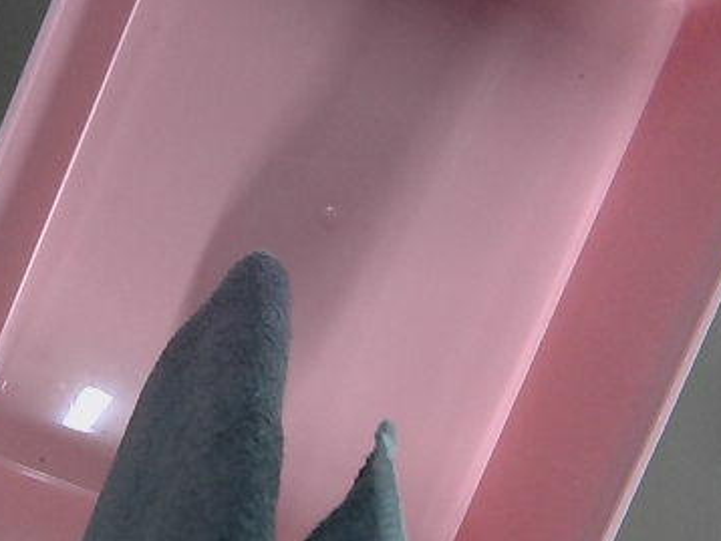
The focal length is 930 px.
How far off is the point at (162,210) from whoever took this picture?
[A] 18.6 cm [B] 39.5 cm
[B] 39.5 cm
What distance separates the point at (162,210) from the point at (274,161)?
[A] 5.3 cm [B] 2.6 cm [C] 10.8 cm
[A] 5.3 cm
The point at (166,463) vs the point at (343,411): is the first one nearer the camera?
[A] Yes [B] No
[A] Yes
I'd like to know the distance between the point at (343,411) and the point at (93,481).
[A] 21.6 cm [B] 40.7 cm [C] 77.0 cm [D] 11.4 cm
[D] 11.4 cm
